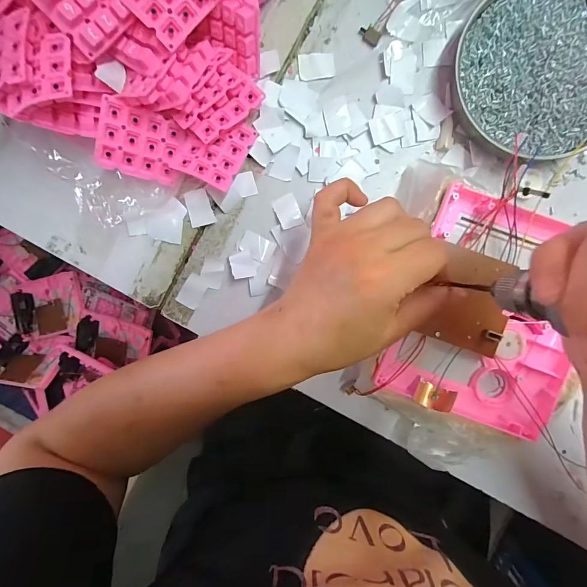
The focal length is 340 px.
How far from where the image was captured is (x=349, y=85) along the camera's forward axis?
289 mm

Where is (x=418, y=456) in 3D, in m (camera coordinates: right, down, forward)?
(0.102, 0.133, 0.281)

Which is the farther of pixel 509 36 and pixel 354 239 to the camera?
pixel 509 36

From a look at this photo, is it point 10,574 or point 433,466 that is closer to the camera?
point 10,574

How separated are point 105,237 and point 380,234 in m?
0.231

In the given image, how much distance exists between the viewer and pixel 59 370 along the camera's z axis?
75.4cm

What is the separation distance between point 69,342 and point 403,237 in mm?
840

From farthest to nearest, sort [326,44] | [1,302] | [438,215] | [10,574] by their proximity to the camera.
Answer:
[1,302], [326,44], [438,215], [10,574]

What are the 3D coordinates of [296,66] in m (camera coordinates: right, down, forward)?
(0.003, -0.191, 0.289)

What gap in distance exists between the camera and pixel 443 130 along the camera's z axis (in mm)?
288

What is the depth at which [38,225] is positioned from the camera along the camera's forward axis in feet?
0.981

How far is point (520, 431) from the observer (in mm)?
265

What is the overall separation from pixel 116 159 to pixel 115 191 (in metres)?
0.028

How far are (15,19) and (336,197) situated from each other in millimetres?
229

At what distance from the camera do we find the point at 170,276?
29.8 centimetres

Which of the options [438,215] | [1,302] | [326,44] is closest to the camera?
[438,215]

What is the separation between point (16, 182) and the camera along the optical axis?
0.297 metres

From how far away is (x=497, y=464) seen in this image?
12.01 inches

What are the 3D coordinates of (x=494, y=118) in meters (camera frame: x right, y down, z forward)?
(0.165, -0.143, 0.282)

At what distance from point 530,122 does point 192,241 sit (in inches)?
11.60

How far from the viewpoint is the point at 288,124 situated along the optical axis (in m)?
0.288

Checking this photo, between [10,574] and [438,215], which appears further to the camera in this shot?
[438,215]

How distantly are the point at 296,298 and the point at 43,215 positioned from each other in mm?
245
